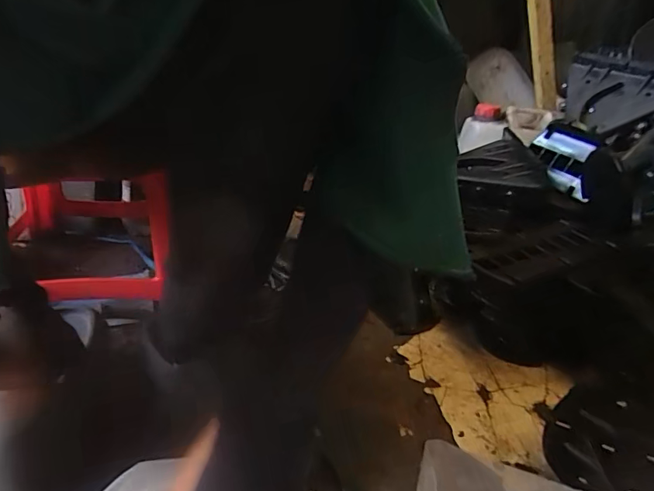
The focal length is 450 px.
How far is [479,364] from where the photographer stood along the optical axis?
0.64 m

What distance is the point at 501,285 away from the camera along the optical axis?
61.4cm

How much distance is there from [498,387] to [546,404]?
5.9cm

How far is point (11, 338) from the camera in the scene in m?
0.35

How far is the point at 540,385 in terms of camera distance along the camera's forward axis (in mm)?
615

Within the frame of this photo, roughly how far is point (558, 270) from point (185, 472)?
1.693 ft

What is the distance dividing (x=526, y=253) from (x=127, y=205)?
66.9 centimetres

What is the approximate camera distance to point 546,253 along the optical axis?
59.6cm

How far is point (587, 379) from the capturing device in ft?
1.91

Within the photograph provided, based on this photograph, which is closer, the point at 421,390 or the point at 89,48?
the point at 89,48

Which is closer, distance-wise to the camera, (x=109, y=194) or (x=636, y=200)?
(x=636, y=200)

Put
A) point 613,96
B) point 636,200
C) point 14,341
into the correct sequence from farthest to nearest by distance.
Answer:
point 613,96, point 636,200, point 14,341

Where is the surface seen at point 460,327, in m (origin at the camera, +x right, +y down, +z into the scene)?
(0.204, 0.126, 0.702)

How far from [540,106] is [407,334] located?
617mm

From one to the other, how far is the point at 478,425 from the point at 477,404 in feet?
0.12

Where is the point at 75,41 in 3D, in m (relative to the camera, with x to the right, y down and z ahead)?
(-0.116, -0.093, 0.204)

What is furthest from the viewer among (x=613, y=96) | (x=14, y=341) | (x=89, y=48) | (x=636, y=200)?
(x=613, y=96)

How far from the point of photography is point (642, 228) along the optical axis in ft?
1.88

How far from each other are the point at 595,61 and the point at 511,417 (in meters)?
0.67

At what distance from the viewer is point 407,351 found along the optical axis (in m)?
0.64

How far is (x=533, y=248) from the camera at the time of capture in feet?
1.97

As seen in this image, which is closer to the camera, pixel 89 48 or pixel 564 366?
pixel 89 48

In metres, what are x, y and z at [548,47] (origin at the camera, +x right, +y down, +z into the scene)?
(0.432, -0.386, 0.902)
